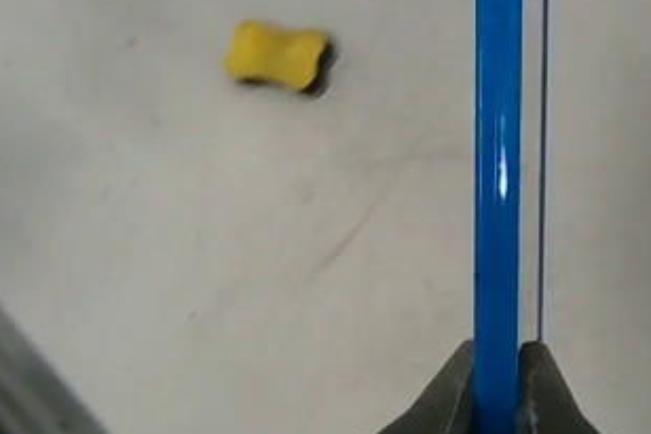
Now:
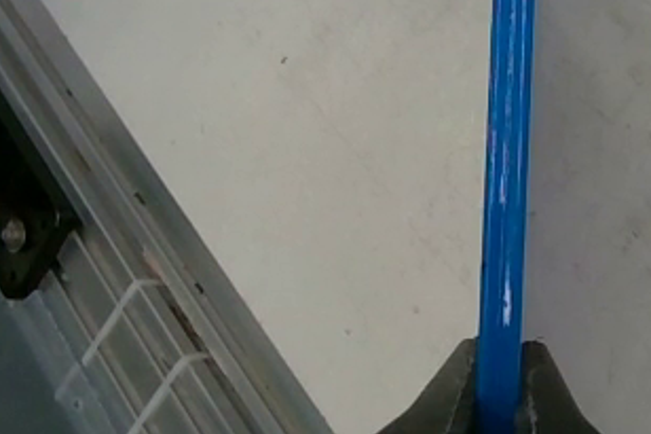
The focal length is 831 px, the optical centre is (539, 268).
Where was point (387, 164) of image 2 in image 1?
[276, 387]
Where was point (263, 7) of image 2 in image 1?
[172, 277]
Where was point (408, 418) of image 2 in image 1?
on the gripper
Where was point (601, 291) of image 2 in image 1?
out of view
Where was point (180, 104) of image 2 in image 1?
[103, 351]
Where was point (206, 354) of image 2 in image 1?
out of view
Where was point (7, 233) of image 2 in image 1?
out of view
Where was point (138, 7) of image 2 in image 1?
[63, 277]
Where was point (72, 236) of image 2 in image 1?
out of view
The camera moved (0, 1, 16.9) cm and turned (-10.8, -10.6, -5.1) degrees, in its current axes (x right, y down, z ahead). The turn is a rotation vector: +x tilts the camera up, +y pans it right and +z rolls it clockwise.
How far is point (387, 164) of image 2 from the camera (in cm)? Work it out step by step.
Match in image 1: (276, 387)
Lens distortion: small
Corrected for the turn = (276, 387) rotated by (10.8, 10.6, 5.1) degrees = (437, 212)
Parallax in x = 437 − 387 = 50 px
Pixels from centre = 437 − 539 = -102 px
Depth = (focal length × move right − pixels from centre × move ahead) / parallax = (831 × 0 − (-102) × 16.9) / 50 = (0 − (-1723.8)) / 50 = 1723.8 / 50 = 34.5 cm
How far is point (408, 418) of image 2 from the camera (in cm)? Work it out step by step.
Match in image 1: it moves with the camera, so can't triangulate
Depth ≈ 10.6 cm
